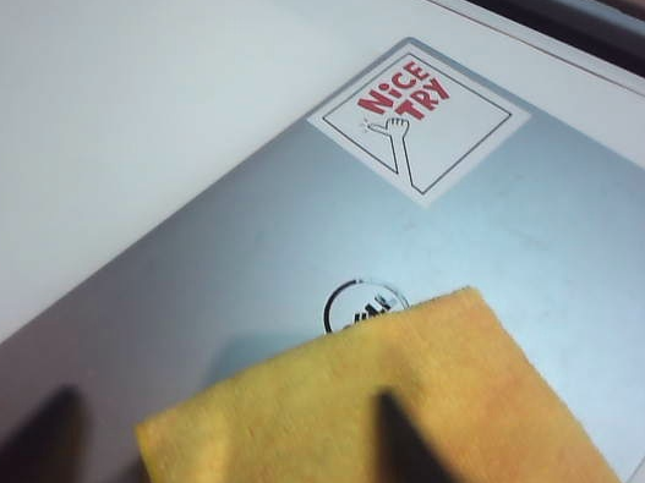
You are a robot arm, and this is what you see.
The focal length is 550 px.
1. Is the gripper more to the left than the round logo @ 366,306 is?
Yes.
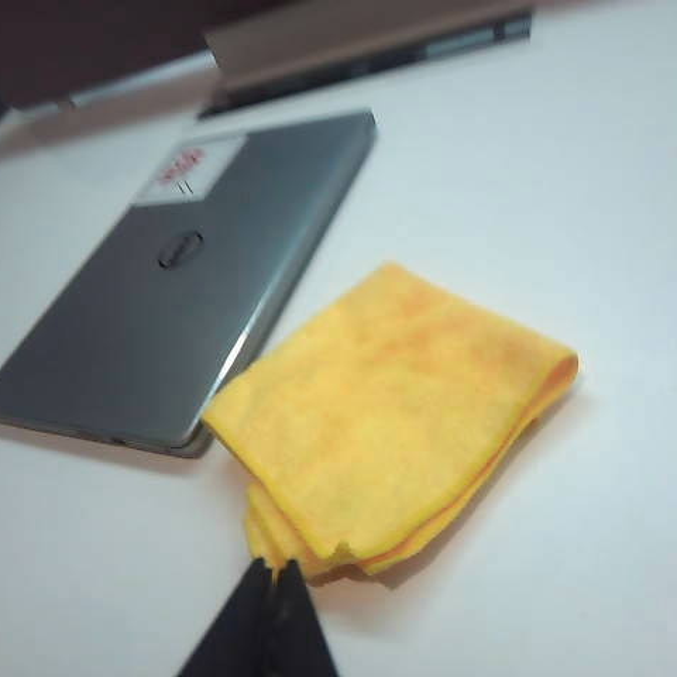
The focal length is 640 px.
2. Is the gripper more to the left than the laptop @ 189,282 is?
No.
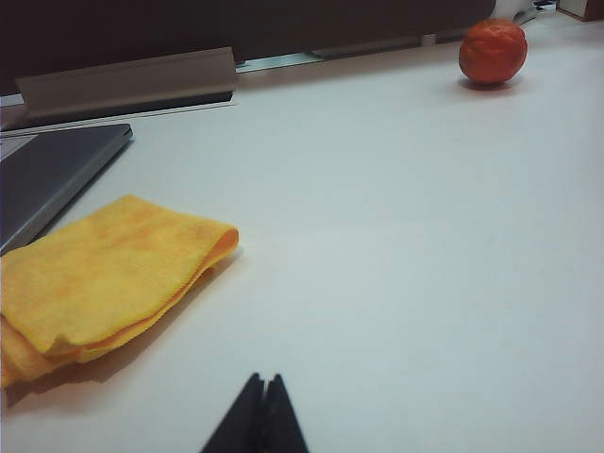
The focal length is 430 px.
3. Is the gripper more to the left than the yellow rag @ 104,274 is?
No.
